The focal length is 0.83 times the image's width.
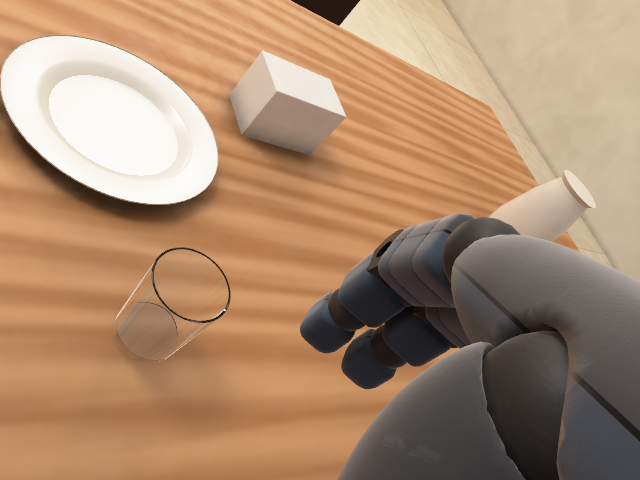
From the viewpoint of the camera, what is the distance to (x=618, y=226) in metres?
4.246

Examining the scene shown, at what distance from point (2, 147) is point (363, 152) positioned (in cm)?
59.5

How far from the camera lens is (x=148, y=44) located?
732 millimetres

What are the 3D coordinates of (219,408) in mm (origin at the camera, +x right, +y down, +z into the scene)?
(-92, 154, 489)

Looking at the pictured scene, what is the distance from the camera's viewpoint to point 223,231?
2.036ft

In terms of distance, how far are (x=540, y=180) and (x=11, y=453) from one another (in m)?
4.468

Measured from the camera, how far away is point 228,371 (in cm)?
51.8

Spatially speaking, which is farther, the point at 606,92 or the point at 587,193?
the point at 606,92

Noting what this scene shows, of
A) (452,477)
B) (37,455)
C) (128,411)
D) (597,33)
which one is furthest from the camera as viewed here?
(597,33)

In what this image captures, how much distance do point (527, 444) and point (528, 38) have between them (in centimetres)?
563.3

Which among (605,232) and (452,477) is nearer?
(452,477)

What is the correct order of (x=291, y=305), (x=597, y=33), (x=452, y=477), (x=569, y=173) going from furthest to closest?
(x=597, y=33) → (x=569, y=173) → (x=291, y=305) → (x=452, y=477)

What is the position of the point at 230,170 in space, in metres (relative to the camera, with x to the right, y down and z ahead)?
(-0.116, -0.090, 0.691)

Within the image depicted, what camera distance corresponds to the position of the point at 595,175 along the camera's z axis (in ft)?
14.498

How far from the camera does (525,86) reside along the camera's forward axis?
195.70 inches

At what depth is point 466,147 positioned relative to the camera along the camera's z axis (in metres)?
1.321

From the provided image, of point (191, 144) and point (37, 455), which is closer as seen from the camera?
point (37, 455)

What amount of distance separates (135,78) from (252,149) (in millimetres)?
176

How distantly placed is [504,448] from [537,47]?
5548mm

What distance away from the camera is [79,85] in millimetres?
599

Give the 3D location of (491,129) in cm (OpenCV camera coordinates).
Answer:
(49.6, -31.9, 154.6)

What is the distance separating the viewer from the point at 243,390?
516mm

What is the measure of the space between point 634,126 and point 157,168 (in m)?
4.590
